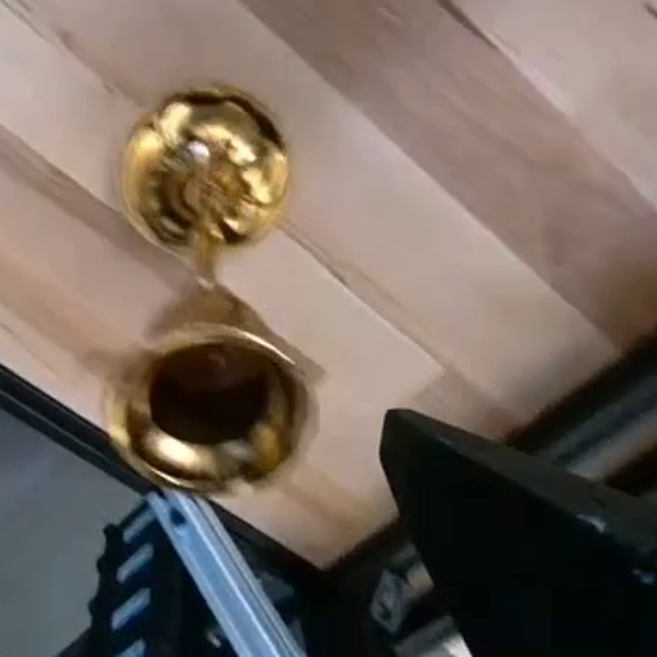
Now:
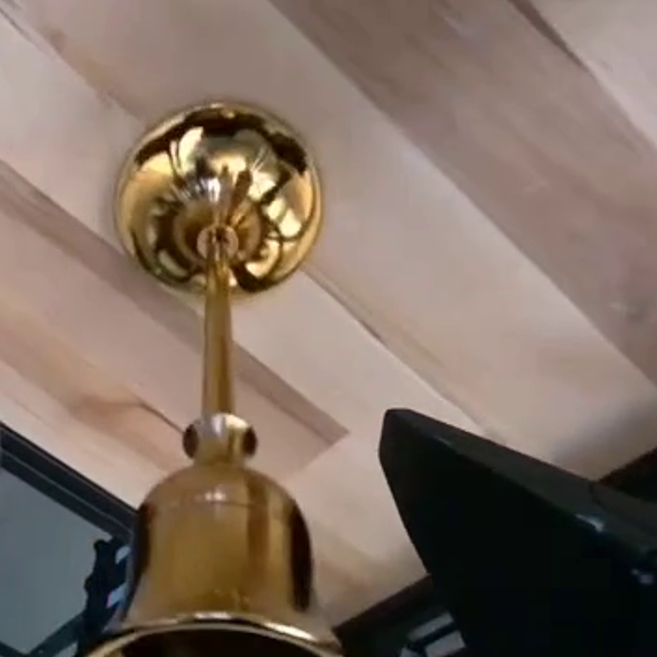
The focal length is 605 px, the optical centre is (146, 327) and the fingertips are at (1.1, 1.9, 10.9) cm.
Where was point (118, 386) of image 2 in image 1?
[125, 339]
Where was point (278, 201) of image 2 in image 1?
[257, 172]
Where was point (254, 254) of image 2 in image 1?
[236, 212]
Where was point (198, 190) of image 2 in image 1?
[187, 156]
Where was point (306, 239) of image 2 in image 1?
[281, 203]
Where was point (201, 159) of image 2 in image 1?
[188, 129]
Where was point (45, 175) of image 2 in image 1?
[59, 153]
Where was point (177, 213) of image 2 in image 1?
[172, 179]
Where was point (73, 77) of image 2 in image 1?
[81, 68]
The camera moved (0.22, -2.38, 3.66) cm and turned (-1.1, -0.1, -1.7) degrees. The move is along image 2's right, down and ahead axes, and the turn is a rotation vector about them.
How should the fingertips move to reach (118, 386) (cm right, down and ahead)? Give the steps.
Same point in image 1: (125, 339)
Lens distortion: small
Without the rotation = (125, 339) rotated by (1.1, 0.1, 1.7) degrees = (126, 327)
Shift in y = 327 - 386 = -59 px
Pixels from centre = 327 - 327 = 0 px
Depth = (focal length * move down - pixels from centre * move ahead) / shift = (605 * (-2.38) - 0 * 3.66) / (-59) = (-1439.9 - 0) / (-59) = -1439.9 / (-59) = 24.4 cm
Right of the camera = (x - centre x) * depth / focal length = (118 - 146) * 24.4 / 605 = -1.1 cm
Down from the camera = (y - centre y) * depth / focal length = (386 - 327) * 24.4 / 605 = 2.4 cm
From the fingertips = (right, down, depth) - fingertips = (-1.1, 2.4, 24.4) - (1.1, 1.9, 10.9) = (-2.2, 0.5, 13.5) cm
Would closing now pinch that exact spot? no
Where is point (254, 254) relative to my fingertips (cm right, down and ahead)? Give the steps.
Same point in image 1: (236, 212)
Lens distortion: small
Without the rotation = (236, 212) rotated by (1.1, 0.1, 1.7) degrees = (241, 203)
Shift in y = 203 - 254 = -51 px
Pixels from centre = 203 - 327 = -124 px
Depth = (focal length * move down - pixels from centre * move ahead) / shift = (605 * (-2.38) - (-124) * 3.66) / (-51) = (-1439.9 - (-453.84)) / (-51) = -986.06 / (-51) = 19.3 cm
Right of the camera = (x - centre x) * depth / focal length = (254 - 146) * 19.3 / 605 = 3.4 cm
Down from the camera = (y - centre y) * depth / focal length = (254 - 327) * 19.3 / 605 = -2.3 cm
From the fingertips = (right, down, depth) - fingertips = (3.4, -2.3, 19.3) - (1.1, 1.9, 10.9) = (2.3, -4.2, 8.4) cm
Would closing now pinch that exact spot? no
